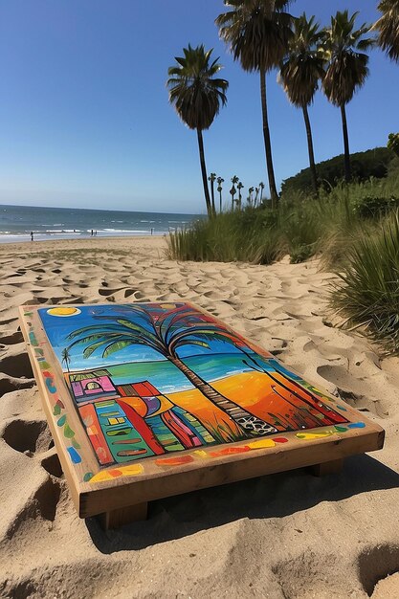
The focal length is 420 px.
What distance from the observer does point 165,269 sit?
21.8 feet

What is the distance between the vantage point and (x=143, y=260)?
789cm

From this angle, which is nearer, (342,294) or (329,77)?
(342,294)

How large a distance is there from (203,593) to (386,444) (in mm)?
1242

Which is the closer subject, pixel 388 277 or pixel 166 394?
pixel 166 394

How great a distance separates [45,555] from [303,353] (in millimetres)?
2148

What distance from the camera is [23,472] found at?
1.68 metres

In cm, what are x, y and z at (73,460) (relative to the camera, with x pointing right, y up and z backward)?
(-42, -53, -141)

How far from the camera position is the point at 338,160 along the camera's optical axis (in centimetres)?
4100

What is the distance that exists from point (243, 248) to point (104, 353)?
5.54m

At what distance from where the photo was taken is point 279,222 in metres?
7.74

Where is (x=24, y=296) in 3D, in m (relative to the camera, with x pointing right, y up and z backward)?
(-1.77, 0.03, -4.28)

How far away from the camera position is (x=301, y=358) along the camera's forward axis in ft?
9.70

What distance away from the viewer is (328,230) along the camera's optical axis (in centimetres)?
632

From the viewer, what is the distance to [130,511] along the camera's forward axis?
142cm

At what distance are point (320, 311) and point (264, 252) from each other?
3361 mm

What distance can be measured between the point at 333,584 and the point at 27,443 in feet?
4.56

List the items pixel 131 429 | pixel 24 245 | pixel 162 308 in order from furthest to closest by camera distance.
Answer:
pixel 24 245 → pixel 162 308 → pixel 131 429

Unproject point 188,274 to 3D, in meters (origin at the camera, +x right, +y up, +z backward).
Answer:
(-0.15, 0.37, -6.11)

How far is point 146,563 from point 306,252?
231 inches

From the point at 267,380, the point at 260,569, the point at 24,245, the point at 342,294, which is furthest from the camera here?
the point at 24,245

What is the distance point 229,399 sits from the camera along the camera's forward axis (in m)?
1.91

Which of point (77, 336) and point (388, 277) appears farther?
point (388, 277)
